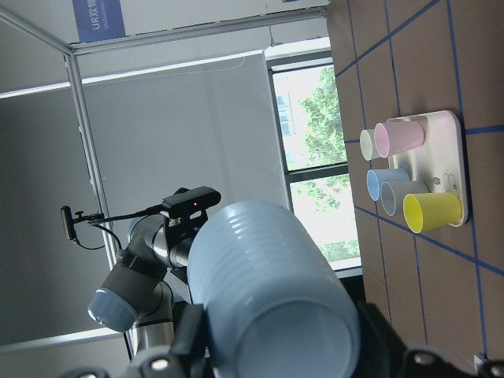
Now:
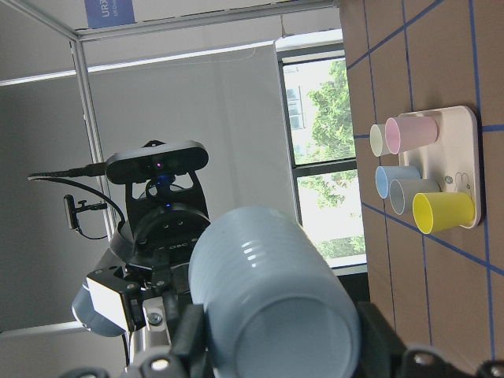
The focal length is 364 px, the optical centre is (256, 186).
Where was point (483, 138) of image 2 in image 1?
[467, 140]
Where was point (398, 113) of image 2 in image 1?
[386, 118]
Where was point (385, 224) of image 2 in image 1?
[378, 225]
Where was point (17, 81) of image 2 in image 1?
[12, 94]
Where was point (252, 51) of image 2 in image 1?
[242, 60]
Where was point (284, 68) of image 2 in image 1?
[274, 76]
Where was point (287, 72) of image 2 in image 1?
[276, 79]
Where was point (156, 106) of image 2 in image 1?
[149, 116]
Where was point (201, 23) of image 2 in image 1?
[193, 35]
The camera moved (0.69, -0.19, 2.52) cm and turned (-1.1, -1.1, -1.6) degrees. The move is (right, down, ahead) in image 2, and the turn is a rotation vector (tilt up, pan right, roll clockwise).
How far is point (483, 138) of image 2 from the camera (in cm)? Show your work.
Same point in image 1: (467, 140)
Lens distortion: small
Corrected for the turn = (467, 140) rotated by (1.1, 1.1, 1.6) degrees = (478, 138)
Shift in x = 478 - 483 = -5 px, too small to triangulate
Depth by eye ~ 59.9 cm
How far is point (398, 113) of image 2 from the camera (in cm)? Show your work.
Same point in image 1: (386, 118)
Lens distortion: small
Corrected for the turn = (386, 118) rotated by (1.1, 1.1, 1.6) degrees = (396, 114)
Shift in x = 396 - 398 = -2 px, too small to triangulate
Depth by eye ~ 91.4 cm
